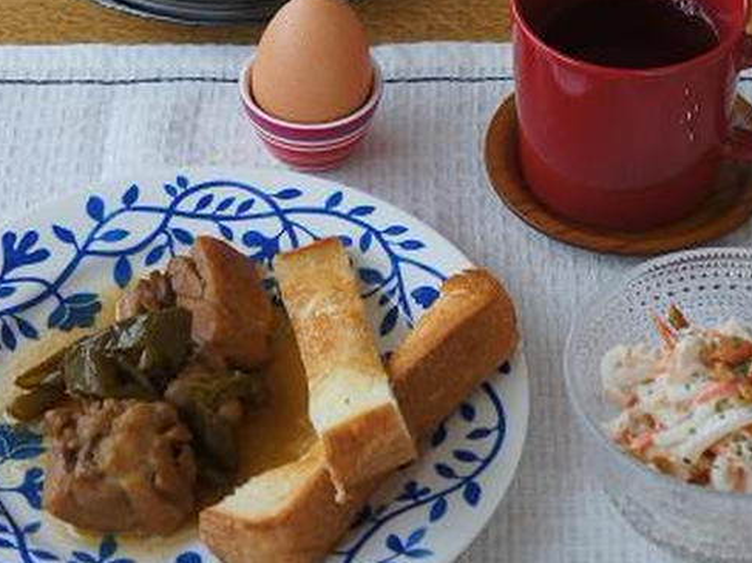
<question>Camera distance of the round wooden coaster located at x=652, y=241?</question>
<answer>106.4 centimetres</answer>
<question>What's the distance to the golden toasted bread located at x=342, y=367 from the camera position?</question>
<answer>98.2 centimetres</answer>
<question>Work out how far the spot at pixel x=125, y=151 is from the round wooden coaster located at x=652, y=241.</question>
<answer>19.8 centimetres</answer>
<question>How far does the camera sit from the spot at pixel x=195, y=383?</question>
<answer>98.4 centimetres</answer>
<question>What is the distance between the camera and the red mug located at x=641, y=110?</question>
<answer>102.7 centimetres</answer>
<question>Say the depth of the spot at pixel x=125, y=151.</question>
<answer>111.2 centimetres</answer>
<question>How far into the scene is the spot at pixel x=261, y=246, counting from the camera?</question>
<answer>105.0 centimetres</answer>
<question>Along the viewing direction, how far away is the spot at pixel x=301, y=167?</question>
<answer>110.1 centimetres</answer>
